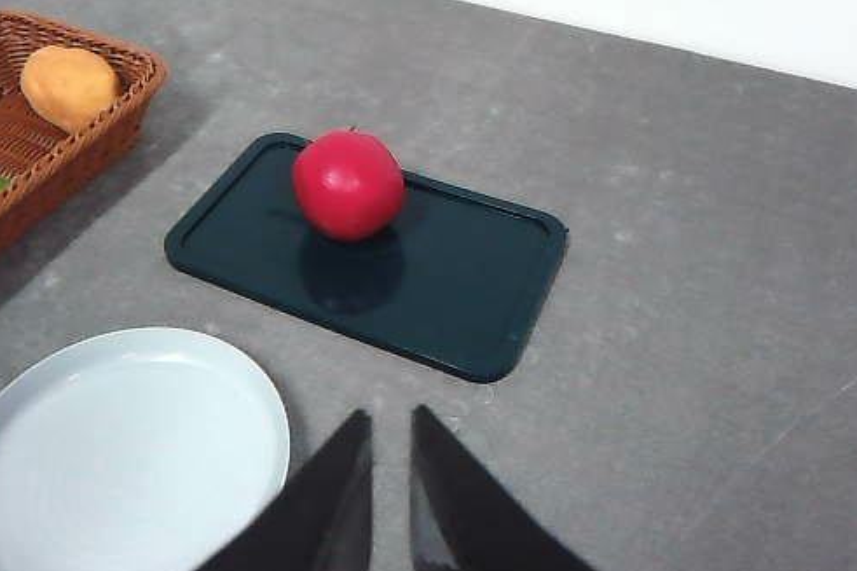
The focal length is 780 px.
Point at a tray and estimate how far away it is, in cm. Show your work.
Pixel: (461, 287)
Opposite edges: (210, 187), (540, 309)
Size in pixels = √((540 − 210)² + (309 − 187)²) = 352 px
Physical size ≈ 26.8 cm
Distance = focal length × physical size / size in pixels = 780 × 26.8 / 352 = 59.4 cm
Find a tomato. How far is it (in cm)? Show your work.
Pixel: (348, 184)
Opposite edges: (318, 139), (380, 232)
Size in pixels = √((380 − 318)² + (232 − 139)²) = 112 px
Physical size ≈ 7.8 cm
Distance = focal length × physical size / size in pixels = 780 × 7.8 / 112 = 54.3 cm
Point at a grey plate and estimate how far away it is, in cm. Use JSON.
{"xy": [116, 477], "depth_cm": 44.5}
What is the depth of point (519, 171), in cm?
63.9
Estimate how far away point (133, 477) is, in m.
0.445
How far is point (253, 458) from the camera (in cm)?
45.2
